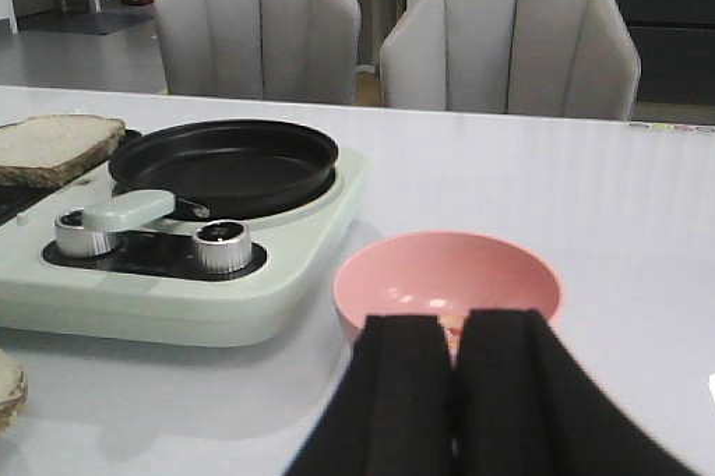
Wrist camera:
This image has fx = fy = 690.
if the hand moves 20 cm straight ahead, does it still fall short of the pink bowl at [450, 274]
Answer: Yes
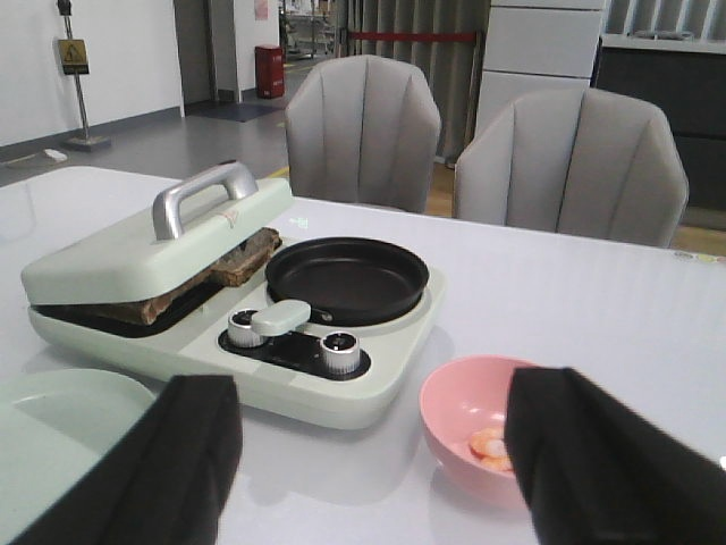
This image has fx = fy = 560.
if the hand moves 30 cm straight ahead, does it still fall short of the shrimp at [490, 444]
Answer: No
